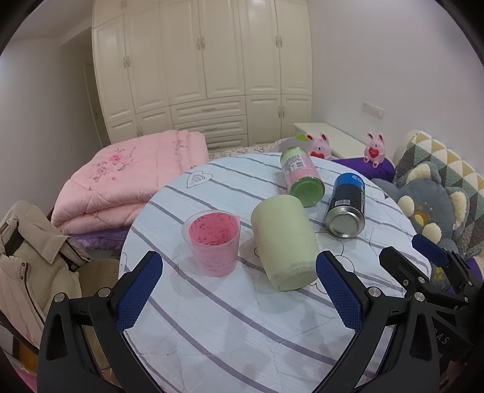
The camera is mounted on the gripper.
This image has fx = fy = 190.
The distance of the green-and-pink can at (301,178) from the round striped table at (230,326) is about 24.5 cm.
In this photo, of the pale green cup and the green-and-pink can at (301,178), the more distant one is the green-and-pink can.
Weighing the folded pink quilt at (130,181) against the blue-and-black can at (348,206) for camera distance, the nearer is the blue-and-black can.
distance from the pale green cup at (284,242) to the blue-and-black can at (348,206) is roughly 11.8 cm
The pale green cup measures 7.4 cm across.
